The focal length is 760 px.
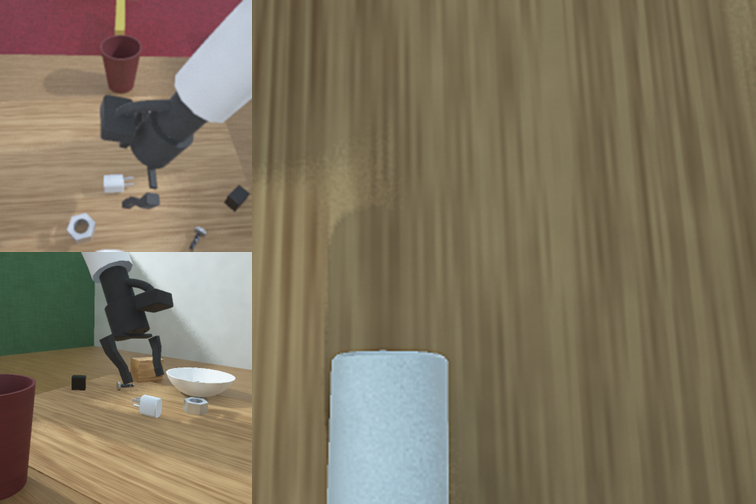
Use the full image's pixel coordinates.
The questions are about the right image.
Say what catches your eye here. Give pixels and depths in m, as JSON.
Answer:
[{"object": "plug", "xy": [389, 462], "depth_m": 0.139}]

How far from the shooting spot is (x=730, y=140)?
208 millimetres

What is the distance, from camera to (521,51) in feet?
0.67

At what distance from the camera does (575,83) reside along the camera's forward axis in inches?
8.05

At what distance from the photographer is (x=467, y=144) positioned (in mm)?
195

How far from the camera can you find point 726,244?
0.655ft

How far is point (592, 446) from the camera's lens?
180 millimetres

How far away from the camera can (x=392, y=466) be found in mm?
139

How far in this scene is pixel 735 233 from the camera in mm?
201
